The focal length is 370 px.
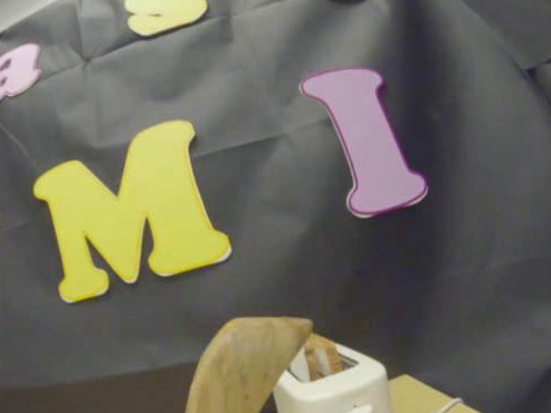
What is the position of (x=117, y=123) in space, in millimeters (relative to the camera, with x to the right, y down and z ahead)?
(-293, -204, 671)

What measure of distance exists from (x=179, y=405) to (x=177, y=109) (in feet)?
2.04

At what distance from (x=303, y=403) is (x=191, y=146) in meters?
0.50

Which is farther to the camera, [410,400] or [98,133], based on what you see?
[98,133]

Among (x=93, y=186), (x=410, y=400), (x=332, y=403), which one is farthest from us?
(x=93, y=186)

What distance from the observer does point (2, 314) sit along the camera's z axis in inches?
22.60

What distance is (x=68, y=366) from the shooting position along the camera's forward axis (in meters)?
0.54

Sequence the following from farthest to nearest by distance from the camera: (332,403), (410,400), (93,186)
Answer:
1. (93,186)
2. (410,400)
3. (332,403)

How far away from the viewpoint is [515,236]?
2.016ft

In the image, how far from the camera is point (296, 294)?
1.910 feet

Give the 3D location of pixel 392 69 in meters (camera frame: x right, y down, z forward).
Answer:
(0.237, -0.320, 0.661)

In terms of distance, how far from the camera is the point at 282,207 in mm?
605

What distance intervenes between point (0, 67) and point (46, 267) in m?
0.74

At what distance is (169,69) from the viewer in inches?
27.47

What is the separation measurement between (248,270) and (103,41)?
703 mm

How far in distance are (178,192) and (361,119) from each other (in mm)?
352

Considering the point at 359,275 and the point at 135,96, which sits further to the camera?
the point at 135,96

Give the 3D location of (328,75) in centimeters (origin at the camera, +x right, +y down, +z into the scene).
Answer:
(10.7, -28.9, 65.9)

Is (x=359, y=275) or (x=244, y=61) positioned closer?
(x=359, y=275)

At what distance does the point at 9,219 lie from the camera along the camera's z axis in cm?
64.0

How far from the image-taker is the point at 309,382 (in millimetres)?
416

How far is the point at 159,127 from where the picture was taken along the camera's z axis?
0.66 meters

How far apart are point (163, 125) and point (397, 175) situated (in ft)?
1.39
